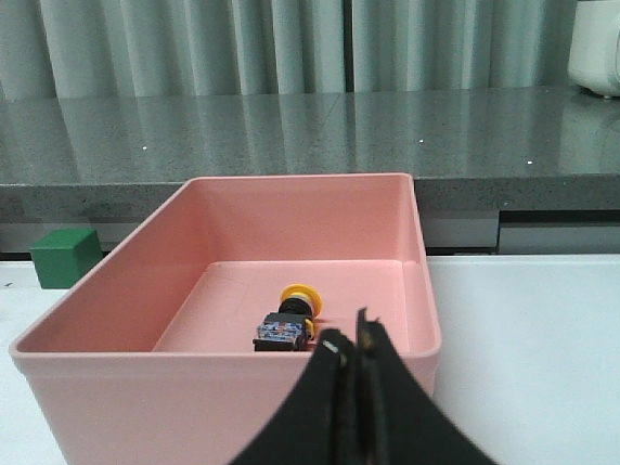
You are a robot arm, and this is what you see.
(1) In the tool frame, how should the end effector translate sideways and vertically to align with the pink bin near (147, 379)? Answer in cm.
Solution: left by 11.1cm; down by 11.3cm
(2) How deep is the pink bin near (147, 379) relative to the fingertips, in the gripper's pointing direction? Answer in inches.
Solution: around 5.7in
